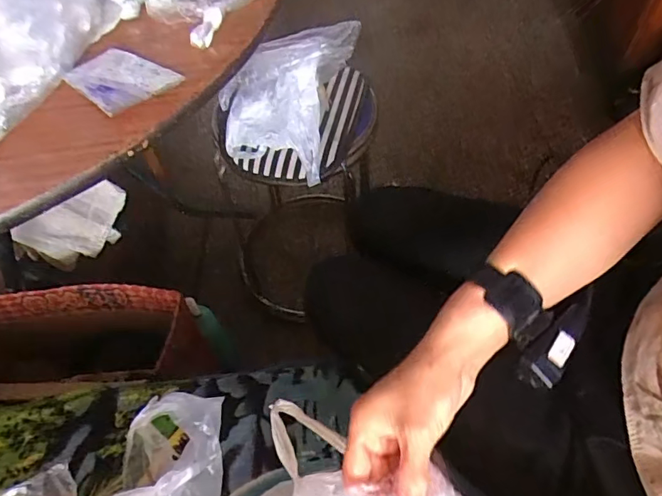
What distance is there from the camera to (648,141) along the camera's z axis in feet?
1.202

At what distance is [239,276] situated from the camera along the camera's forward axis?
1.351 meters

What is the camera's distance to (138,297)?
76.5 cm

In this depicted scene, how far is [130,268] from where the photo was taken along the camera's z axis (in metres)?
1.196

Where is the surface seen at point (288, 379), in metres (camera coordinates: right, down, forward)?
(-0.054, 0.164, 0.618)

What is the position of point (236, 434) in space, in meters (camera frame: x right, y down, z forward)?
(-0.103, 0.204, 0.539)

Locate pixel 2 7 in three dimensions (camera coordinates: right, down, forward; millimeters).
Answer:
(-246, -180, 371)

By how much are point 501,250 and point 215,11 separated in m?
0.338

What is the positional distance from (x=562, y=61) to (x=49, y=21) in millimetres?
1510

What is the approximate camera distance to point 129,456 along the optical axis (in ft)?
1.712

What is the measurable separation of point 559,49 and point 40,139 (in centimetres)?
153.5

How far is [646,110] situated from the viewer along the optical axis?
0.366m

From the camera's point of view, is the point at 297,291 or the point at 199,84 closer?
the point at 199,84

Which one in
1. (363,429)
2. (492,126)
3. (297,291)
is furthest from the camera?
(492,126)

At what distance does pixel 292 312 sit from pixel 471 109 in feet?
2.619

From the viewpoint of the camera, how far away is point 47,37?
0.413m

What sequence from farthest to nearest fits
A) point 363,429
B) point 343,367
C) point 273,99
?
point 273,99 > point 343,367 > point 363,429

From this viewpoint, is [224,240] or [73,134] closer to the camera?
[73,134]

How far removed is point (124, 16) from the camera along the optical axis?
1.682ft

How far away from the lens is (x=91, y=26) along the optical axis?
470mm

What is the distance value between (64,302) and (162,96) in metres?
0.495

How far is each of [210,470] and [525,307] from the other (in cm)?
32.4

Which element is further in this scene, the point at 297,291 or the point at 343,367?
the point at 297,291
